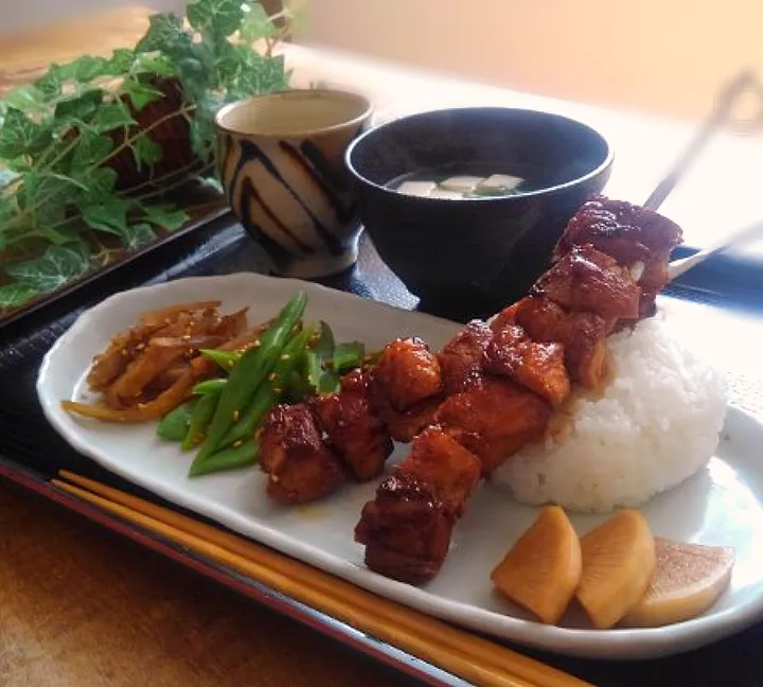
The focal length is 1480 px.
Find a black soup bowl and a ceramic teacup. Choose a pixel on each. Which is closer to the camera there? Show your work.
Black soup bowl: at (475, 228), depth ≈ 54.1 cm
Ceramic teacup: at (295, 176), depth ≈ 61.9 cm
Comparison: 54.1 < 61.9
Answer: black soup bowl
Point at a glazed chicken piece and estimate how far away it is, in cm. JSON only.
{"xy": [419, 509], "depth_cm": 44.1}
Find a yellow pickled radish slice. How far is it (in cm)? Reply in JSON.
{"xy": [543, 566], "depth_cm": 42.8}
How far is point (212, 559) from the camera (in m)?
0.46
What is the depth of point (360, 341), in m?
0.57
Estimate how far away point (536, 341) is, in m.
0.48
